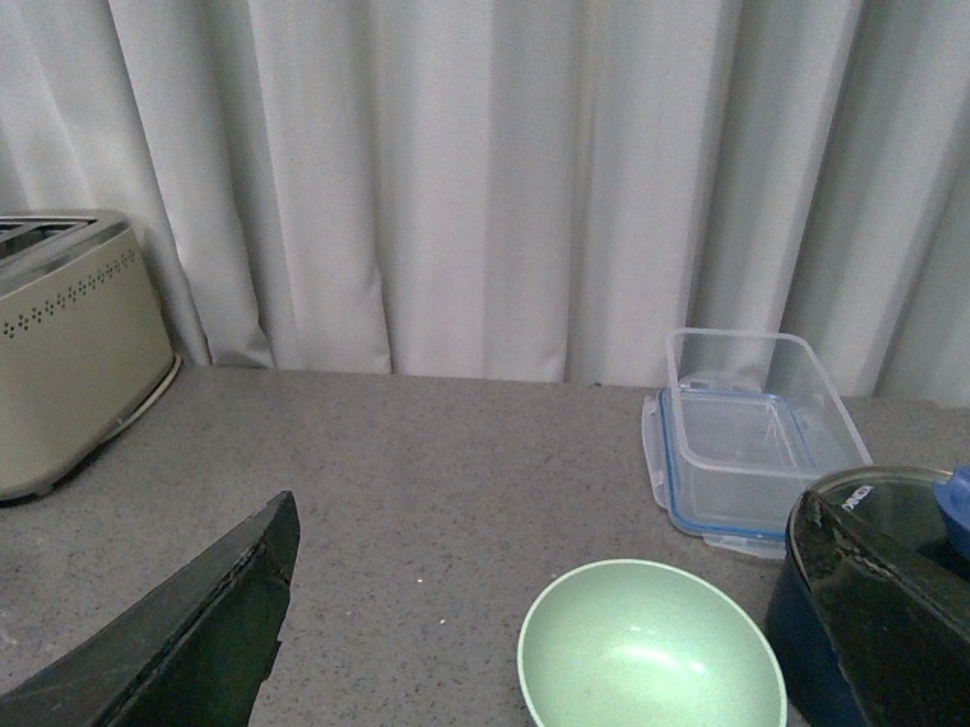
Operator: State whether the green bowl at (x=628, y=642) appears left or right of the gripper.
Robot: right
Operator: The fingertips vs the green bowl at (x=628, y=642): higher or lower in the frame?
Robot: higher
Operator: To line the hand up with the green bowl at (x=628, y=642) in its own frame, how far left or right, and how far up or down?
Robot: 7.8 centimeters right / 25.3 centimeters down
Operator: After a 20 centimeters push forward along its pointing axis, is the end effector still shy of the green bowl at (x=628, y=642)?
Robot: nope
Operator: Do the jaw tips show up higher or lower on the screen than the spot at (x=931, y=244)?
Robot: lower
